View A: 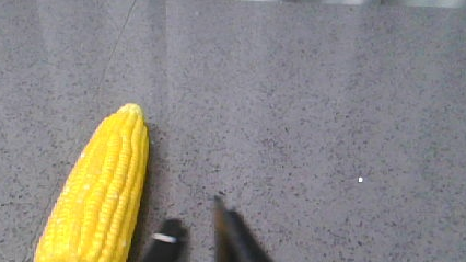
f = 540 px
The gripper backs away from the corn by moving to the right.
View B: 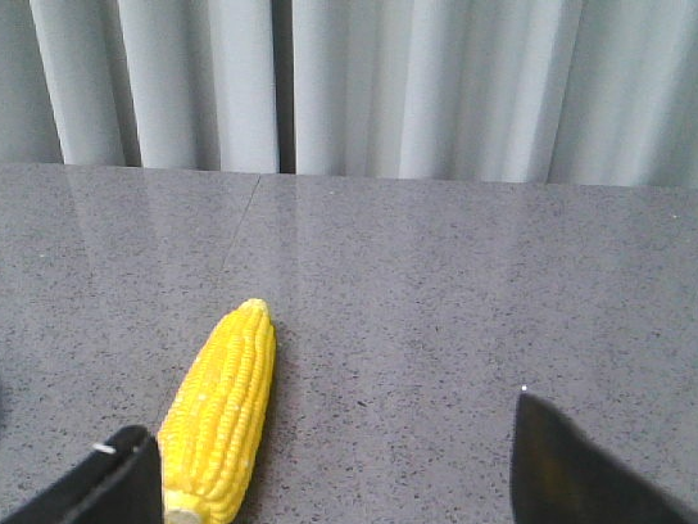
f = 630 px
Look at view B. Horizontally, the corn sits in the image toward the left.
